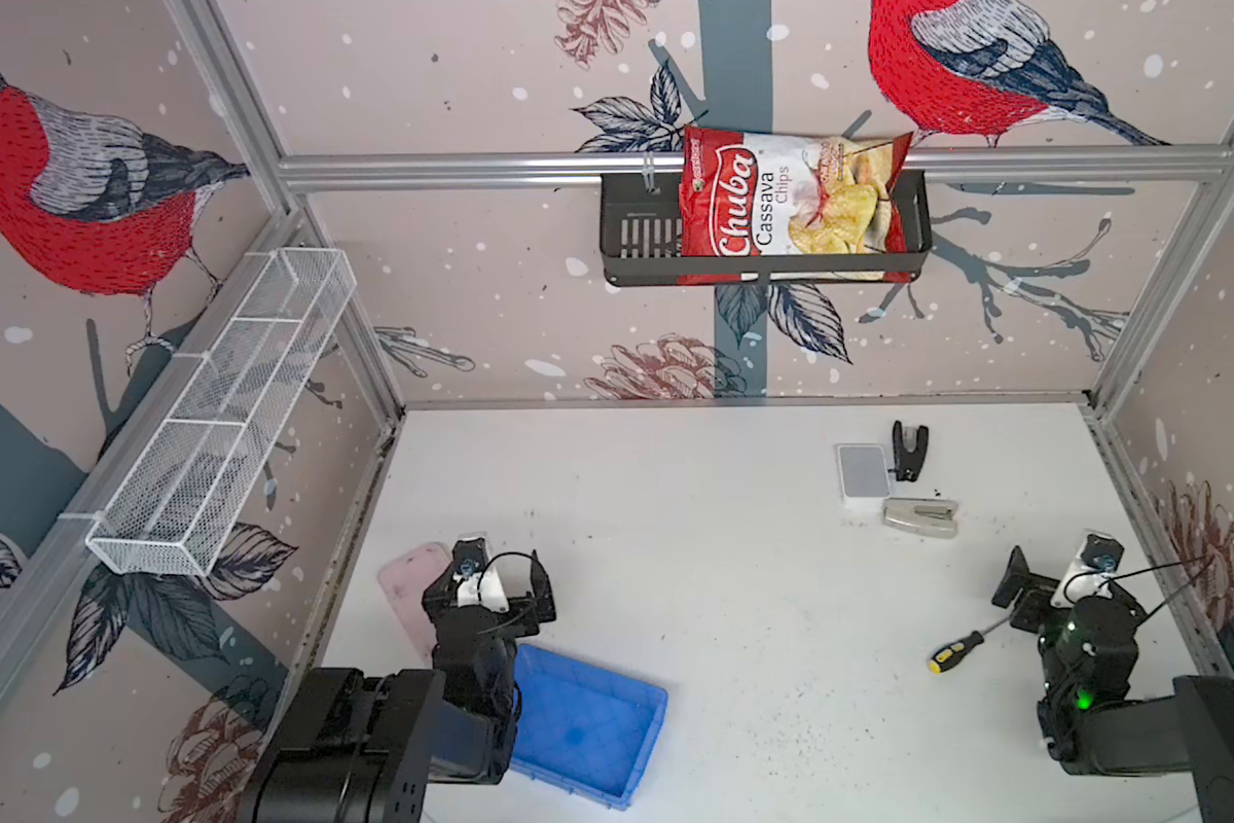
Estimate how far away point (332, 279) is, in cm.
89.1
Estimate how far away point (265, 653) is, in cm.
94.7
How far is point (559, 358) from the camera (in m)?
1.21
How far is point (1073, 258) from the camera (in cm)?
108.3
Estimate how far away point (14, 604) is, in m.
0.58
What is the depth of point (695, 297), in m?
1.13
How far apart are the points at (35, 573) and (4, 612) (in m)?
0.04
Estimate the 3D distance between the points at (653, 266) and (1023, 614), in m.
0.60
